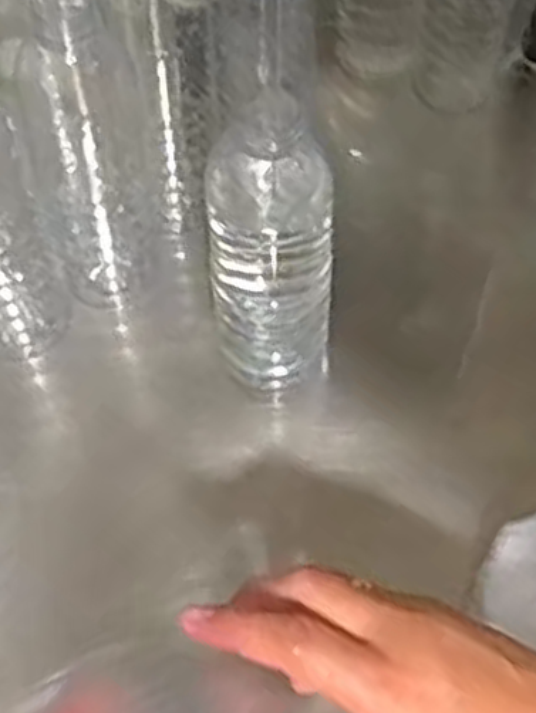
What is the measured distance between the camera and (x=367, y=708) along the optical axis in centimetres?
35.8

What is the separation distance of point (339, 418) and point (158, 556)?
0.13 metres

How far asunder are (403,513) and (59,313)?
0.788ft

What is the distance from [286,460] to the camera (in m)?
0.56

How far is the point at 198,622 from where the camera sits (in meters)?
0.37

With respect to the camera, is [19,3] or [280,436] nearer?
[19,3]

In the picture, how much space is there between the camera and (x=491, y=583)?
493 mm

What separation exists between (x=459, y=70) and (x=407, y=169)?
0.09m

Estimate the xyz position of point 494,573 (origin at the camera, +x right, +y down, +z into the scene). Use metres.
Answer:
(0.110, 0.105, 0.495)

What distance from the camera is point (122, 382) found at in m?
0.62

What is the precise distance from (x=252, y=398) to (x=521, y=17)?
35.7cm

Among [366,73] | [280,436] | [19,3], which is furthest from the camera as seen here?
[366,73]

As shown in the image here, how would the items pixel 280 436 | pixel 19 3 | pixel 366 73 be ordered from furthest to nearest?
1. pixel 366 73
2. pixel 280 436
3. pixel 19 3

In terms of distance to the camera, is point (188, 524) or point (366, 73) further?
point (366, 73)

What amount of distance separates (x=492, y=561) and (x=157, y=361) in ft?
0.77

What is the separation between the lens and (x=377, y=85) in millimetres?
713

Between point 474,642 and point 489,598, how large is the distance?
11.9 cm

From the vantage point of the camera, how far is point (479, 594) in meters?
0.50

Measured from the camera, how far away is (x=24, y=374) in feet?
2.01

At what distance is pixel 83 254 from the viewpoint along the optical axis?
613mm

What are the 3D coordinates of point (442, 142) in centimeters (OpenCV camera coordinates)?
(12.8, -15.7, 72.4)

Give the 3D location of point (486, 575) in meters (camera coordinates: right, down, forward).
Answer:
(0.107, 0.107, 0.497)
